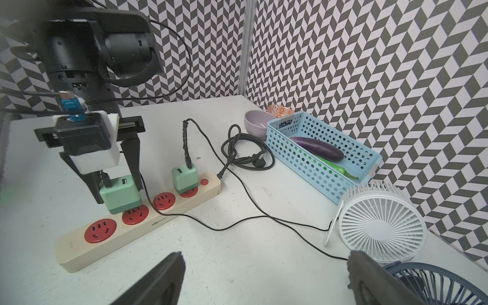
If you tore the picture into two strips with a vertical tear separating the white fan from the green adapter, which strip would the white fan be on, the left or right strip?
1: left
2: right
2
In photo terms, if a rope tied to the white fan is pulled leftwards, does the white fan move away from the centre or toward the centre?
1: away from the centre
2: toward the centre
2
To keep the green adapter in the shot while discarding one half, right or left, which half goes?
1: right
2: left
1
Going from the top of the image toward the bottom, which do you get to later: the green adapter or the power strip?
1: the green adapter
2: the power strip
2
